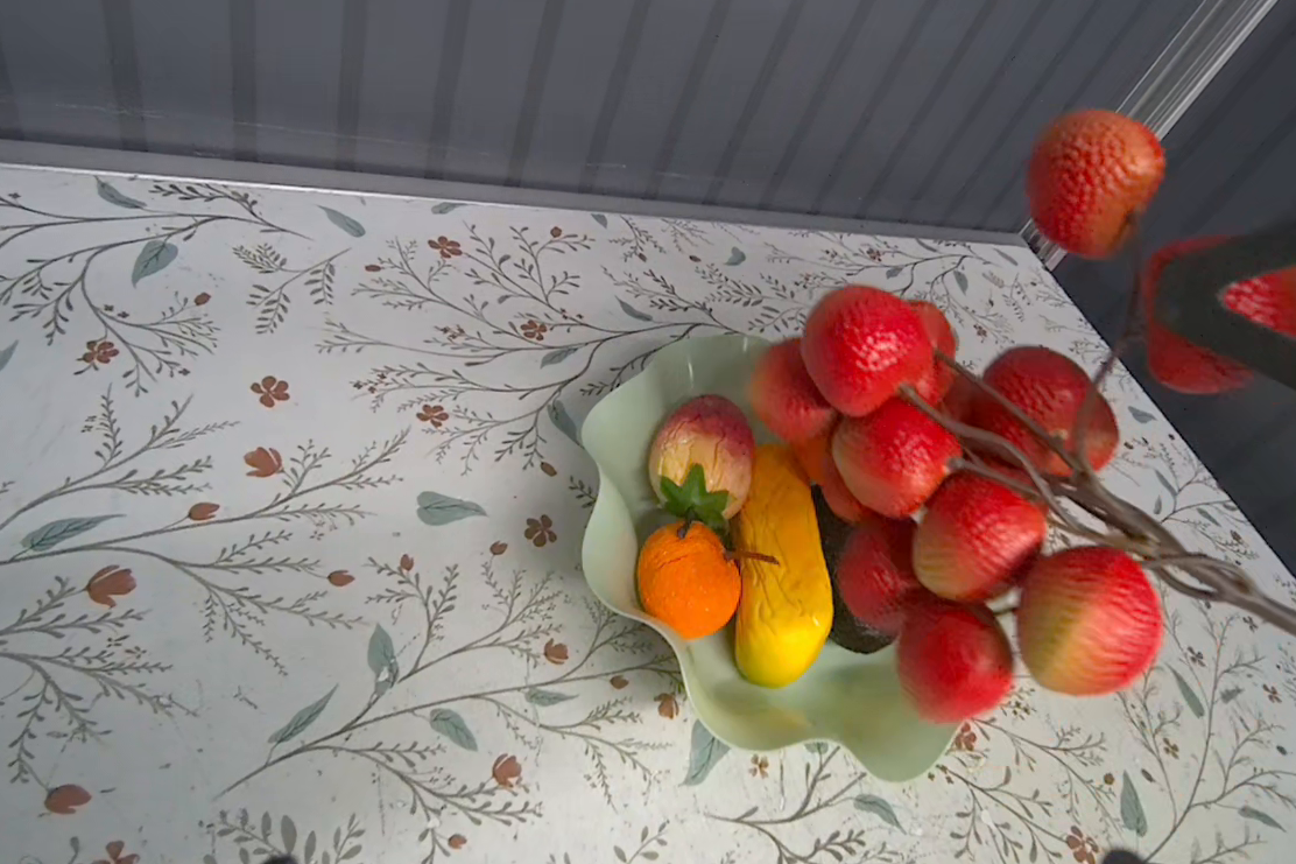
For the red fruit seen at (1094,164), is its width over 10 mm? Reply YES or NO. YES
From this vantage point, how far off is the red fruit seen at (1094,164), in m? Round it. Close to 0.22 m.
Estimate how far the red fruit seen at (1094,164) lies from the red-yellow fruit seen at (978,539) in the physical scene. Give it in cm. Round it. They're about 11 cm apart.
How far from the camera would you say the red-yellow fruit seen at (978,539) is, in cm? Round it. The camera is 25 cm from the red-yellow fruit seen at (978,539).
